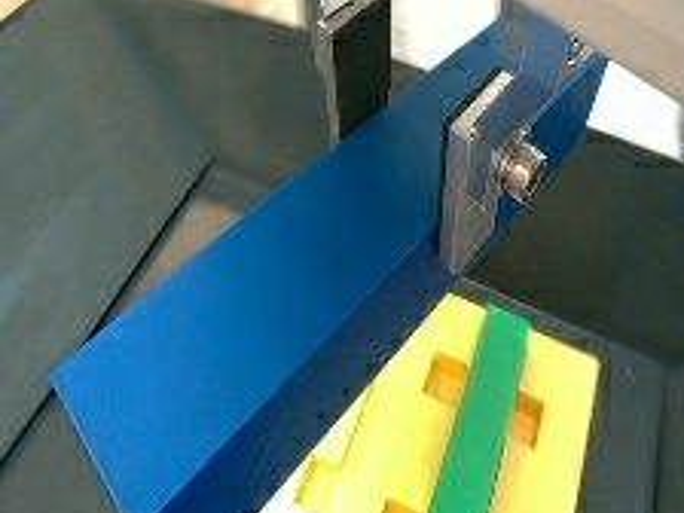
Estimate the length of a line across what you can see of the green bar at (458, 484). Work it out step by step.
Real size: about 3.7 cm
Opposite edges: (439, 480), (492, 493)
Apparent size = sqrt((492 - 439)^2 + (493 - 480)^2) = 55 px
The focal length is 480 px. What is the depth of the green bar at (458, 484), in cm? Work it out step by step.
Distance from the camera = focal length * real size / apparent size = 480 * 3.7 / 55 = 32.3 cm
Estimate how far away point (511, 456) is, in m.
0.365
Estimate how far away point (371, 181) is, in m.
0.153
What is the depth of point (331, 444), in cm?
37.3
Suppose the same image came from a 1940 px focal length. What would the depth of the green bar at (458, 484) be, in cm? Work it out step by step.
Distance from the camera = focal length * real size / apparent size = 1940 * 3.7 / 55 = 130.5 cm
